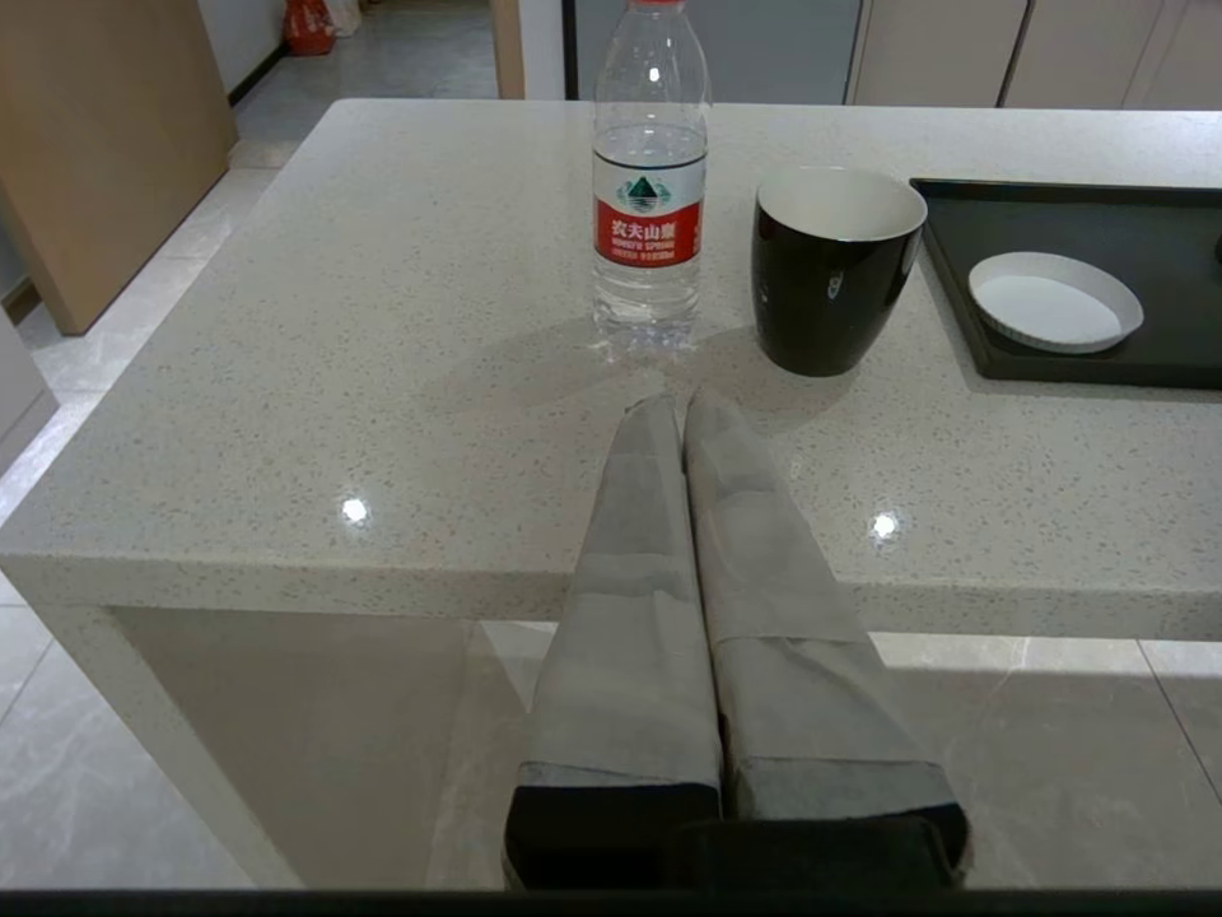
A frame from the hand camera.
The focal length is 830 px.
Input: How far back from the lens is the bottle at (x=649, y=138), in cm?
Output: Its depth is about 42.3 cm.
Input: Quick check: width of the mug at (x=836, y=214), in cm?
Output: Somewhere near 8.2 cm.
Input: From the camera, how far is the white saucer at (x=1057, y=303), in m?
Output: Roughly 0.536 m.
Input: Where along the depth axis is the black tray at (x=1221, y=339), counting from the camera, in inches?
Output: Maybe 20.2 in.
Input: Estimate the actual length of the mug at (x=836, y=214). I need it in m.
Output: I'd put the mug at (x=836, y=214) at 0.121 m.
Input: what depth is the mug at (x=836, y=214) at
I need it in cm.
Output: 48.2 cm from the camera.
